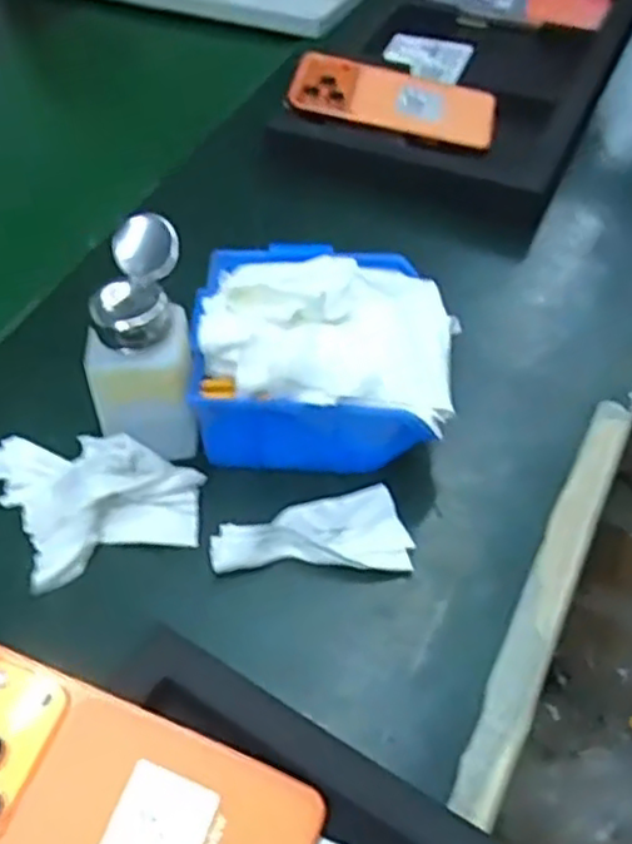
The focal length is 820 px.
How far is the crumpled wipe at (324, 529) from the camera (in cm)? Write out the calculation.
Opposite edges: (209, 546), (414, 543)
True size across the line of sight ≈ 11.1 cm
Apparent size = √((414 − 209)² + (546 − 543)²) = 205 px
Distance from the camera = focal length × true size / apparent size = 820 × 11.1 / 205 = 44.4 cm
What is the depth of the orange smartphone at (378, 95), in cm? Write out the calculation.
Opposite edges: (292, 77), (494, 124)
True size across the line of sight ≈ 16.7 cm
Apparent size = √((494 − 292)² + (124 − 77)²) = 207 px
Distance from the camera = focal length × true size / apparent size = 820 × 16.7 / 207 = 66.2 cm
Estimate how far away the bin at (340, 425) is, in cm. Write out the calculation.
Opposite edges: (198, 428), (434, 430)
True size across the line of sight ≈ 13.3 cm
Apparent size = √((434 − 198)² + (430 − 428)²) = 236 px
Distance from the camera = focal length × true size / apparent size = 820 × 13.3 / 236 = 46.2 cm
